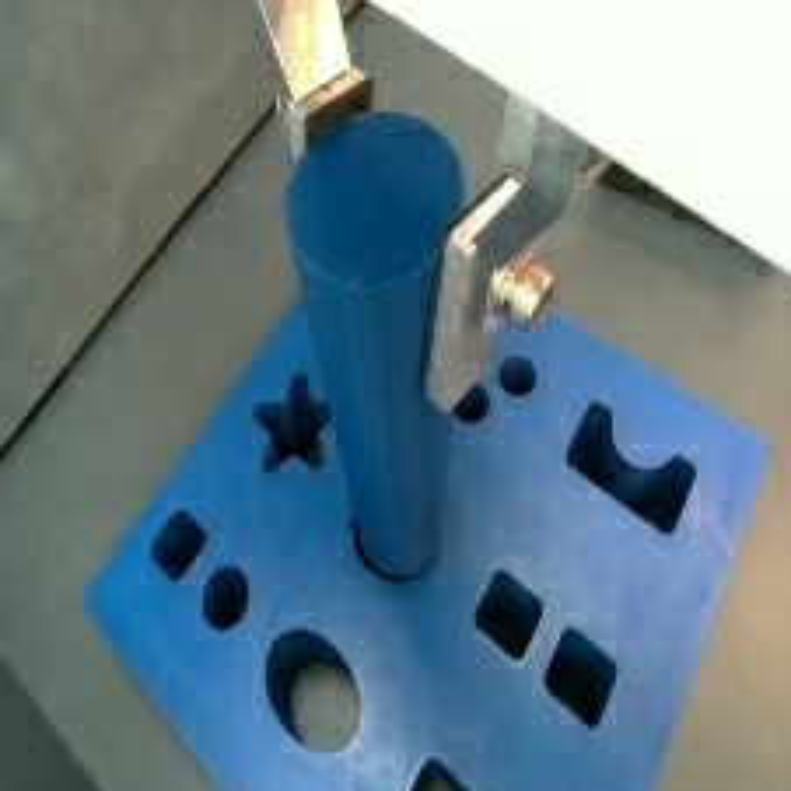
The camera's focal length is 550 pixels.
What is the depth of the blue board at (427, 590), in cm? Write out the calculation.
Actual span ≈ 24.2 cm
Edge pixels: (154, 496), (687, 680)
Span in the image = √((687 − 154)² + (680 − 496)²) = 564 px
Depth = focal length × actual span ÷ span in the image = 550 × 24.2 ÷ 564 = 23.6 cm
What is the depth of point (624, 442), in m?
0.252
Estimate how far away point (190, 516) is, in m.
0.267
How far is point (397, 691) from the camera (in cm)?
22.3
